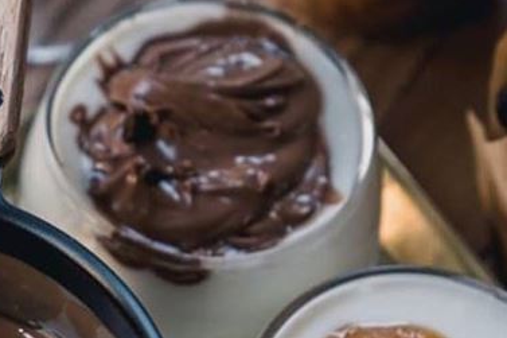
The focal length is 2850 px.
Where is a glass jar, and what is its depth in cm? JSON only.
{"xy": [229, 276], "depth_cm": 55.7}
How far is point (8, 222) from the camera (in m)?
0.498
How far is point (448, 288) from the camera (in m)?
0.544
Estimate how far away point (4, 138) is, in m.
0.492
